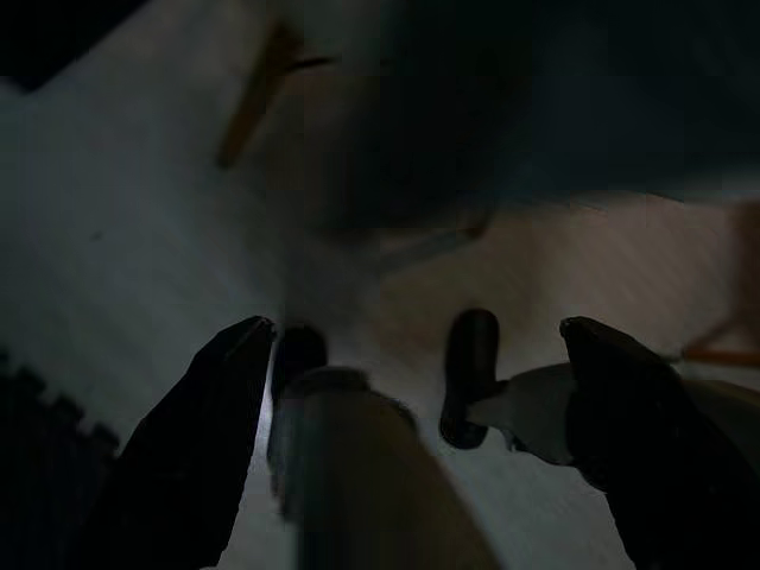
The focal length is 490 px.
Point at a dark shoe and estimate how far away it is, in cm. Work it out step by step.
Pixel: (473, 337)
Opposite edges: (465, 447), (477, 309)
Size in pixels = sqrt((477 - 465)^2 + (447 - 309)^2) = 139 px
True size ≈ 17.9 cm
Distance from the camera = focal length * true size / size in pixels = 490 * 17.9 / 139 = 63.1 cm
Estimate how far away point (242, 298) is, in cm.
58.3
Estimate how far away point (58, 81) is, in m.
0.547
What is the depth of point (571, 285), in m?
0.672
